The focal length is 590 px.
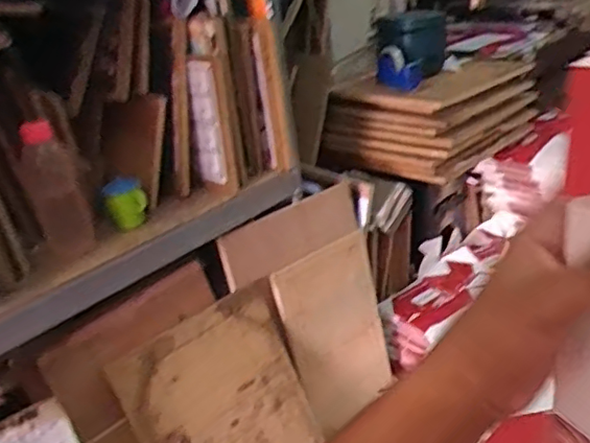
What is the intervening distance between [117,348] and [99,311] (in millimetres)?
94

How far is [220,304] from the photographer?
4.633 feet

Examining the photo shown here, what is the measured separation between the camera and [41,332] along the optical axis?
1.15 meters

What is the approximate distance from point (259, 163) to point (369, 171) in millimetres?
446

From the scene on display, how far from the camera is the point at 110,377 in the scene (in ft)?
4.12

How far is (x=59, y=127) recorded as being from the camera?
1145 mm

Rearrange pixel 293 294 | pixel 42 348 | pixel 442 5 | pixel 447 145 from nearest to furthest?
pixel 42 348, pixel 293 294, pixel 447 145, pixel 442 5

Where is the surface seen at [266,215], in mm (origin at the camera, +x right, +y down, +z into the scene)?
(-71, -14, 1481)

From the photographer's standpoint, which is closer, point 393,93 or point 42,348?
point 42,348

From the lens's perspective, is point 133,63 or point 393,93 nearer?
point 133,63

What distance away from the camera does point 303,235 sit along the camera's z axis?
5.140 feet

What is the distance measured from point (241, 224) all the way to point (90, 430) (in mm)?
562

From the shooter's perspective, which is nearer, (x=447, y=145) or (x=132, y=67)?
(x=132, y=67)

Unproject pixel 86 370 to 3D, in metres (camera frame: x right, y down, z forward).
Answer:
(-0.437, 0.311, 1.236)

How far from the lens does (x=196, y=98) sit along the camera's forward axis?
1.32 m

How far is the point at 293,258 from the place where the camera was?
5.181ft

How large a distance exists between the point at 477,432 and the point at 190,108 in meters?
1.13

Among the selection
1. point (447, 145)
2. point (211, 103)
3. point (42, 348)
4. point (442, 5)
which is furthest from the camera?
point (442, 5)

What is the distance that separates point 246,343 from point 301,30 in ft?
3.18

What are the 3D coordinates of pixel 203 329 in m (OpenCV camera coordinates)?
(-0.213, 0.251, 1.370)

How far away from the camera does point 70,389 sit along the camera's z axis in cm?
123.3

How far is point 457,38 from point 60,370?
1.83 m

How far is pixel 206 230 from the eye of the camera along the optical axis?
1357 millimetres
